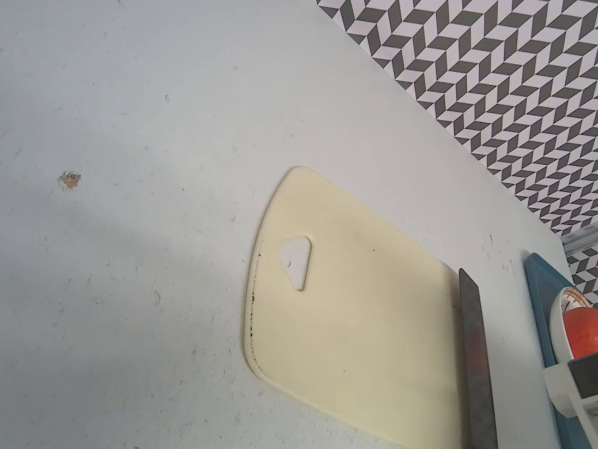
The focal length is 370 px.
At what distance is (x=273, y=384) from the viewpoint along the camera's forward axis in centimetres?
21.9

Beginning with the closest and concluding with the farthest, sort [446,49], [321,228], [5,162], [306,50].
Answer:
[5,162]
[321,228]
[306,50]
[446,49]

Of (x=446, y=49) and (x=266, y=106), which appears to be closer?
(x=266, y=106)

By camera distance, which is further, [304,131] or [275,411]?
[304,131]

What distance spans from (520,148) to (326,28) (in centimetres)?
41.1

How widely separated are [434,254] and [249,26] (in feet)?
1.01

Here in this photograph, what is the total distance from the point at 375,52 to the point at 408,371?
0.42 meters

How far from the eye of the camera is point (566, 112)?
0.60 meters

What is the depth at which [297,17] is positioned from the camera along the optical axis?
0.45 meters

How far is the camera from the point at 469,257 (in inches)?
19.29

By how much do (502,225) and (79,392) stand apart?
2.128ft

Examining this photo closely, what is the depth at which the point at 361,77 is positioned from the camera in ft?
1.65

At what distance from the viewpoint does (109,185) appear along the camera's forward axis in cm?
21.3

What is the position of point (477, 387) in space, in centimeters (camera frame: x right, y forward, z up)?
(16.5, 33.2, -14.1)

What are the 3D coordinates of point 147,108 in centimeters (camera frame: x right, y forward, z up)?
(-10.3, 25.2, 7.3)

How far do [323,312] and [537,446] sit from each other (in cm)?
32.7

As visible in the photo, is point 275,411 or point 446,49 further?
point 446,49

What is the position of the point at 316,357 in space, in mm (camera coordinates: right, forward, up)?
(13, 250, -86)

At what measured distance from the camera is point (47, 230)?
181 mm

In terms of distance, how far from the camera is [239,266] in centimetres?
24.6

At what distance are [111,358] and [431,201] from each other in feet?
1.37

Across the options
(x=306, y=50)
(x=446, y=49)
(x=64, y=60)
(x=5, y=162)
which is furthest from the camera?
(x=446, y=49)

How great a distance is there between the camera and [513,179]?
0.71 metres
